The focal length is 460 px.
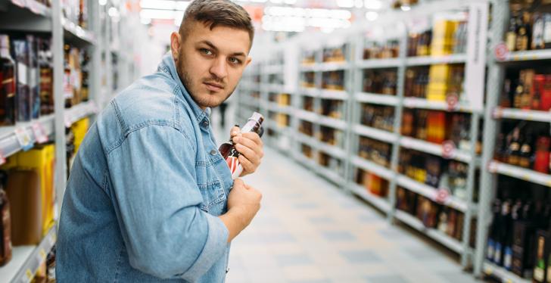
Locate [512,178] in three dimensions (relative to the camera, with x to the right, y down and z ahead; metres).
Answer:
(1.92, 0.30, 3.69)

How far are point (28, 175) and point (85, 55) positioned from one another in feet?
4.61

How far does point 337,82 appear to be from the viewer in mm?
7012

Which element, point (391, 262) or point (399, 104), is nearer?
point (391, 262)

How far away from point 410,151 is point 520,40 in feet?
5.99

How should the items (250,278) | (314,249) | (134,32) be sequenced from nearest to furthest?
1. (250,278)
2. (314,249)
3. (134,32)

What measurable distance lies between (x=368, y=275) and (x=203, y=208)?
2.82 m

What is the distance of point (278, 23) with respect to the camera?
22141 mm

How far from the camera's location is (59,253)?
117 centimetres

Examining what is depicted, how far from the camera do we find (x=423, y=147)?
4.32 m

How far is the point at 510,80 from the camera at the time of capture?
11.2 ft

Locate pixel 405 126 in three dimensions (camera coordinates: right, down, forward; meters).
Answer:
(1.37, -0.16, 4.80)

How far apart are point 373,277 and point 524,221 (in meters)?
1.16

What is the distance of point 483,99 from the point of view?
11.7ft

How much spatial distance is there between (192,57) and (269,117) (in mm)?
10035

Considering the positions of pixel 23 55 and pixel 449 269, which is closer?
pixel 23 55

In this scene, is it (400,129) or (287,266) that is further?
(400,129)

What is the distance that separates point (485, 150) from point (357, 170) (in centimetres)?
276

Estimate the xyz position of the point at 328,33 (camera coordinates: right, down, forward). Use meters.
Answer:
(0.84, -1.72, 7.27)

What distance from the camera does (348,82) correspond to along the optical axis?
6.28 meters

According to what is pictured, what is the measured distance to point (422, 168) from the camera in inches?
179

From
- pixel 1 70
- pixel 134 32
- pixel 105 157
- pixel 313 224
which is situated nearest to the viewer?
pixel 105 157

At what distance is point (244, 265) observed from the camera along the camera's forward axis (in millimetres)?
3771
